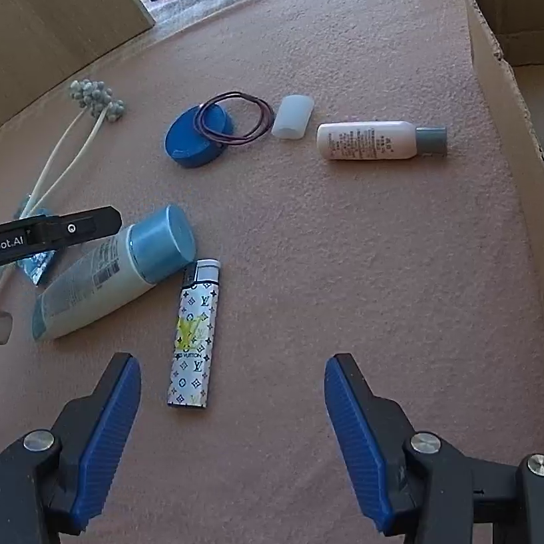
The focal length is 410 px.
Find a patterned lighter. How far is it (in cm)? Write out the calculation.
Location: (194, 333)
Edge pixels: (186, 407), (202, 260)
Apparent span = √((202 − 186)² + (407 − 260)²) = 148 px
True span ≈ 8.2 cm
Depth = focal length × true span / apparent span = 410 × 8.2 / 148 = 22.7 cm
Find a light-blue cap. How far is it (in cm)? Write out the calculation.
Location: (162, 242)
Edge pixels: (133, 258), (191, 229)
Apparent span = √((191 − 133)² + (258 − 229)²) = 65 px
True span ≈ 3.8 cm
Depth = focal length × true span / apparent span = 410 × 3.8 / 65 = 24.0 cm
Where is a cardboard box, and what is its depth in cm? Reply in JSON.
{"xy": [508, 140], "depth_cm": 16.0}
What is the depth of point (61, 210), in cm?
34.5
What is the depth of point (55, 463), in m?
0.070
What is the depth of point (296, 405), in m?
0.184
